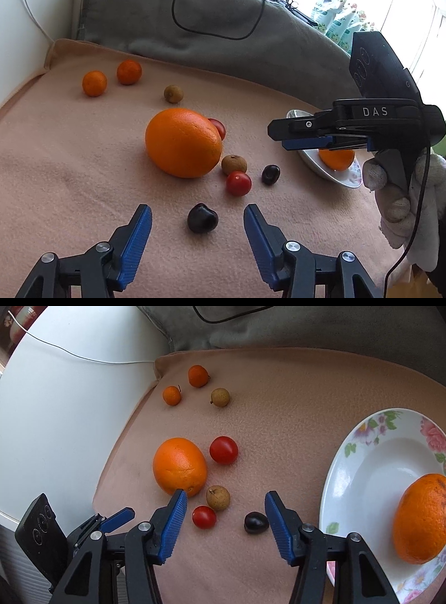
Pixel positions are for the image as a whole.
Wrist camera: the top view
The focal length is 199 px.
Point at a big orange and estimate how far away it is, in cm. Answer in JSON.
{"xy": [183, 142], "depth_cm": 16.5}
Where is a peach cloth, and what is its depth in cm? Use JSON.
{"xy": [40, 168], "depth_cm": 14.6}
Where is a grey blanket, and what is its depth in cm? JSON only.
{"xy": [201, 23], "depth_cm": 29.5}
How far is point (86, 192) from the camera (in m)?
0.150
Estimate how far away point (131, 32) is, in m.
0.312
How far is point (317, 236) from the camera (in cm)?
18.2
